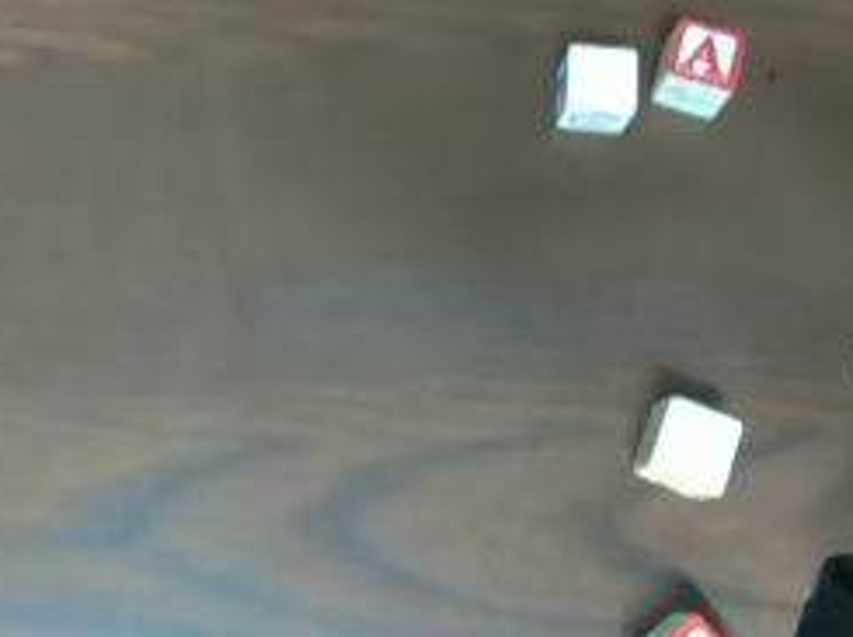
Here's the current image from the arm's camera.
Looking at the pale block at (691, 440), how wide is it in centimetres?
3.6 centimeters

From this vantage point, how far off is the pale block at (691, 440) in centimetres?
44.7 centimeters

